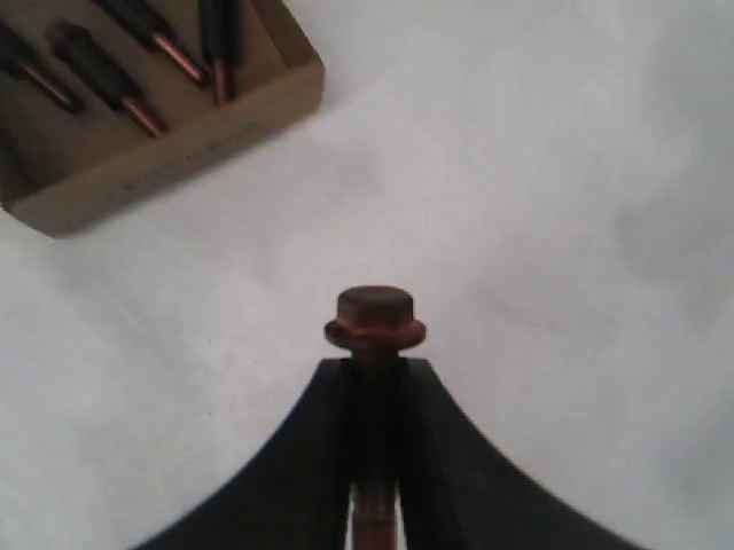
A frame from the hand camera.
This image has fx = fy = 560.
I want to know how far the bolt at x=374, y=322 is from the camera. (in centimetres) 10.8 cm
Which lies at a shorter distance from the camera: pixel x=638, y=243 or pixel x=179, y=505? Pixel x=179, y=505
Find out if pixel x=523, y=140 is farther than 20 cm from the camera Yes
Pixel x=459, y=321 closer than 25 cm to the lens? No
Roughly how far is the bolt at x=374, y=322 from pixel x=638, y=243 in the actual scene (centimetres)? 28.9 cm
Depth of pixel x=424, y=95 from the viewer (centimetres)? 33.0 cm
